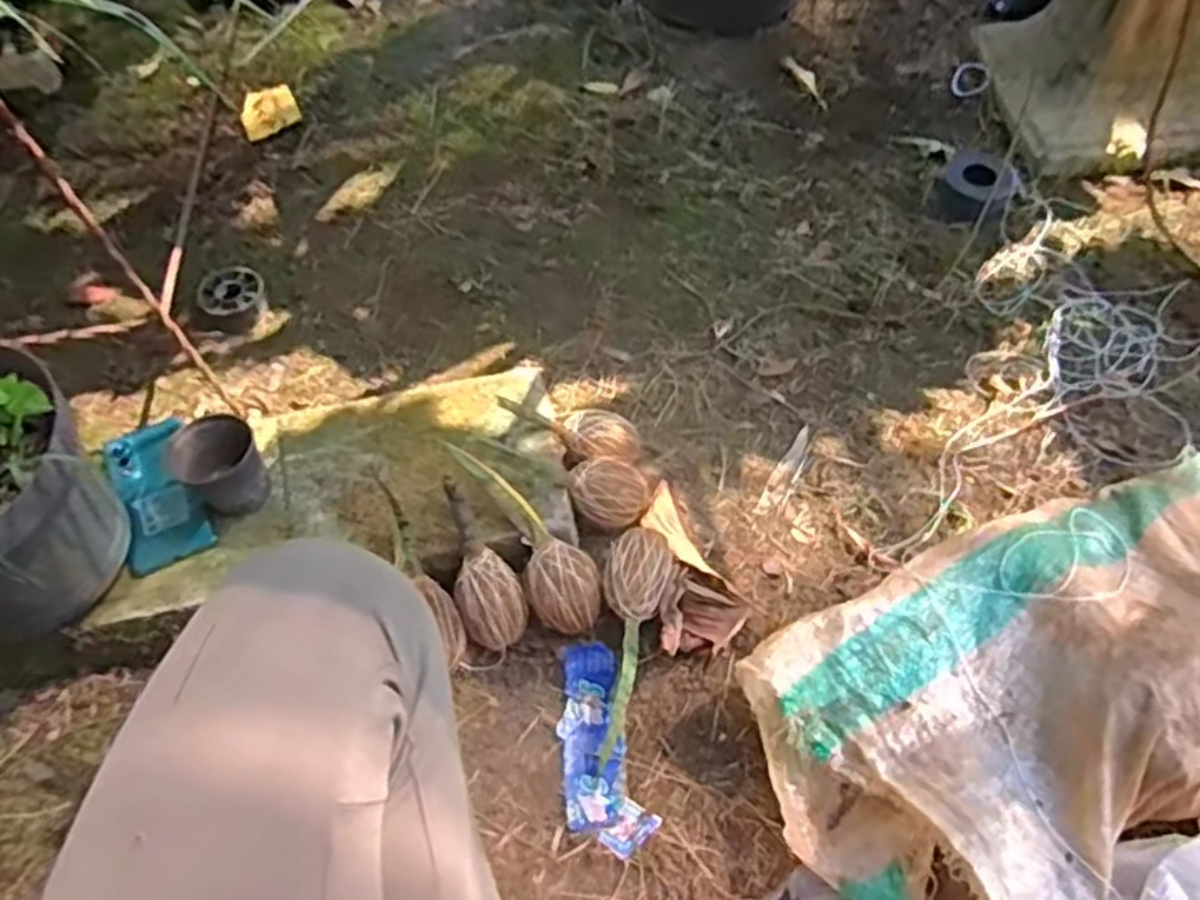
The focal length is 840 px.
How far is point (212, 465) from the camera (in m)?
0.712
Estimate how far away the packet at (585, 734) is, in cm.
71.0
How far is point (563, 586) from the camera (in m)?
0.719
